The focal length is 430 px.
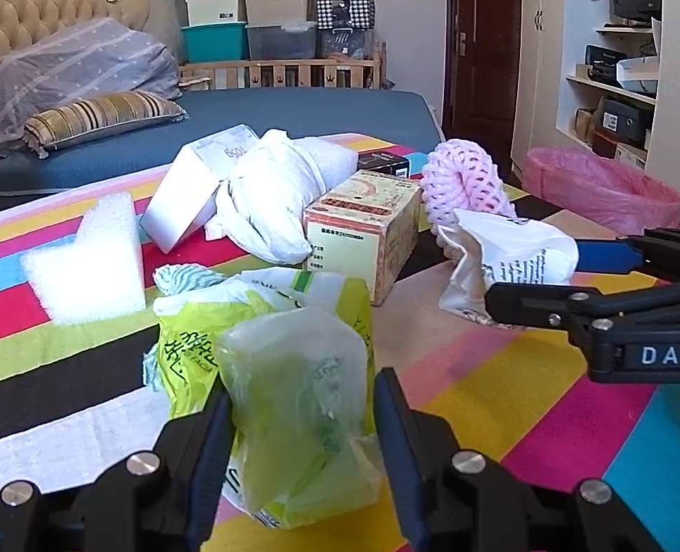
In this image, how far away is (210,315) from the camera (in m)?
0.133

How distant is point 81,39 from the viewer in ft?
5.100

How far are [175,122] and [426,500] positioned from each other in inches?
62.82

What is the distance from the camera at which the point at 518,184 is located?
280.1cm

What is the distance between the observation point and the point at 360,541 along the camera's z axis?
13.4 cm

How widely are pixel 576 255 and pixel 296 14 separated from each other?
352.2cm

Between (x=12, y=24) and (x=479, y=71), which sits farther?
(x=479, y=71)

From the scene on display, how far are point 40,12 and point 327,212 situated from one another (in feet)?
8.247

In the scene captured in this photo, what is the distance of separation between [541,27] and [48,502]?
289.5 centimetres

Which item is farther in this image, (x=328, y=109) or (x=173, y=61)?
(x=173, y=61)

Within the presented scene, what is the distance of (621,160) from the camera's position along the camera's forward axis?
1330 millimetres

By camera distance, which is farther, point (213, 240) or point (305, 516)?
point (213, 240)

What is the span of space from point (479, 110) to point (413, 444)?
4.225 m

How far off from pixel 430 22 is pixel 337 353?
14.316ft

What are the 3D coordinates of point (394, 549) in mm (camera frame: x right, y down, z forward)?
(21, 96, 131)

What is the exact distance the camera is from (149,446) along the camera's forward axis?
0.533ft

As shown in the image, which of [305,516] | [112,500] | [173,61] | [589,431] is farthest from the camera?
[173,61]

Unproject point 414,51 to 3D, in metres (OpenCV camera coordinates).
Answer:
(0.757, -2.171, 3.789)

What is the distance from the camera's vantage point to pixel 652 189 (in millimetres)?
502

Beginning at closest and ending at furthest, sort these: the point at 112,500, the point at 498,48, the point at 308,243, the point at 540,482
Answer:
the point at 112,500 < the point at 540,482 < the point at 308,243 < the point at 498,48

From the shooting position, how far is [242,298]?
138 mm

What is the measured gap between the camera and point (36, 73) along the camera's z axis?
4.314 ft

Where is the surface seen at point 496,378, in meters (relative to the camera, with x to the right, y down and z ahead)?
(0.080, 0.052, 0.208)
